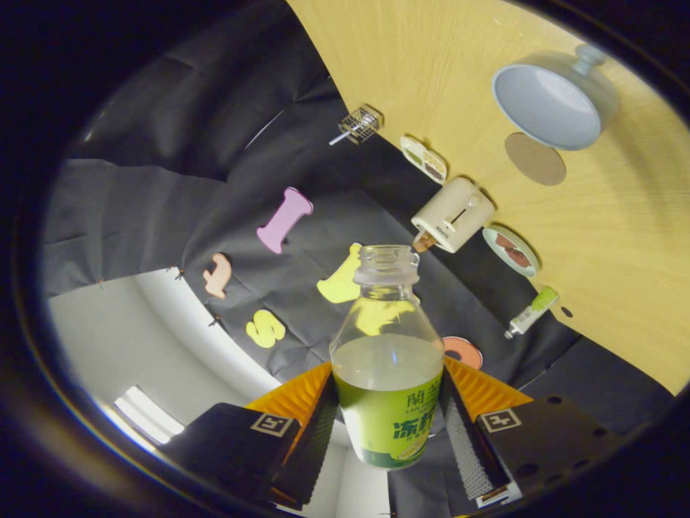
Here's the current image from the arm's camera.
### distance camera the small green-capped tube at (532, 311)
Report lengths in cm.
45.5 centimeters.

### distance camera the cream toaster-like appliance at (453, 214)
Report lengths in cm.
43.4 centimeters.

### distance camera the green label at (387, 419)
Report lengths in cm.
8.4 centimeters.

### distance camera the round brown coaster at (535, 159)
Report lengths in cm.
20.7 centimeters.

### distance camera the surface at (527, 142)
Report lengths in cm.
19.3 centimeters.

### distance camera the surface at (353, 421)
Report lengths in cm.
9.8 centimeters.

